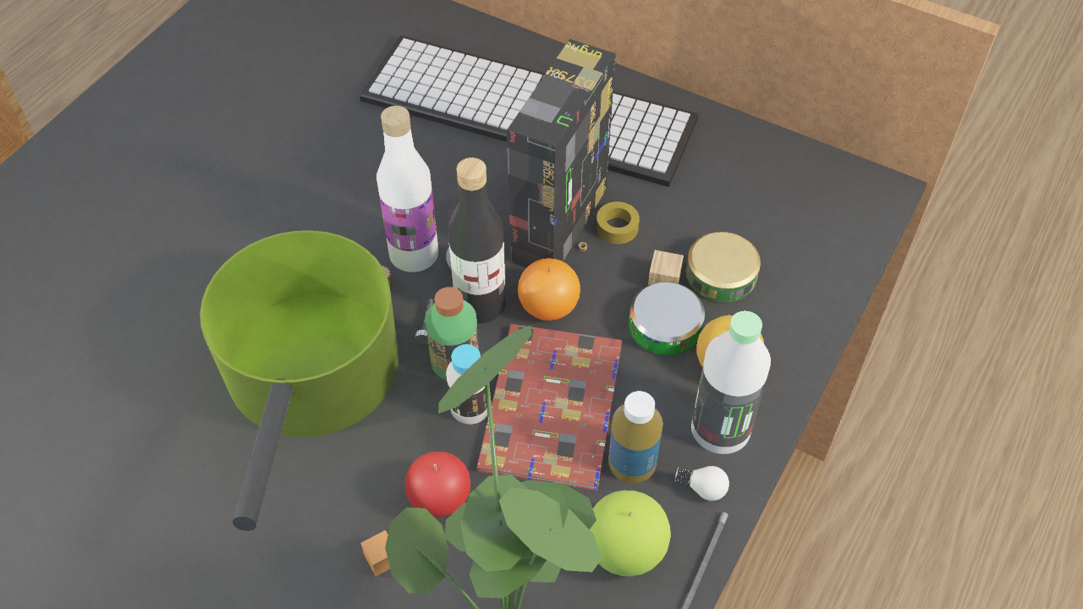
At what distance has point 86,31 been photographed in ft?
9.039

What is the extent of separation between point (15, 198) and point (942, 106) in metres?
1.150

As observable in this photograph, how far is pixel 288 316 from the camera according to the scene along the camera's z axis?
4.490ft

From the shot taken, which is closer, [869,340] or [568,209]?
[568,209]

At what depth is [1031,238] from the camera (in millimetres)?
2387

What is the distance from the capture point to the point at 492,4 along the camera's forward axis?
1.673 m

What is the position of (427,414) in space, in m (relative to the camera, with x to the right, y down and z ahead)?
(-0.125, 0.121, 1.295)

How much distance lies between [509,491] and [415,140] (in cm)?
74.7

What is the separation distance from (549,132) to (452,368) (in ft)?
0.881

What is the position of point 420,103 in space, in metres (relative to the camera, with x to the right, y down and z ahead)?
(-0.162, -0.267, 1.564)

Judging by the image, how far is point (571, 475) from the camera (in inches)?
48.80

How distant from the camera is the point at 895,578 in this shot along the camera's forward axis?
1952 mm

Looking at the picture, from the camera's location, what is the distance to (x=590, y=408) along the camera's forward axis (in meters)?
1.289

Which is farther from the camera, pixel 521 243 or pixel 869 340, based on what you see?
pixel 869 340

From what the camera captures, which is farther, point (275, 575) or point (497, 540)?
point (275, 575)

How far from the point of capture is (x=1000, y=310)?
2.278 meters

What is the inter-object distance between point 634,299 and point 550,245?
0.116m
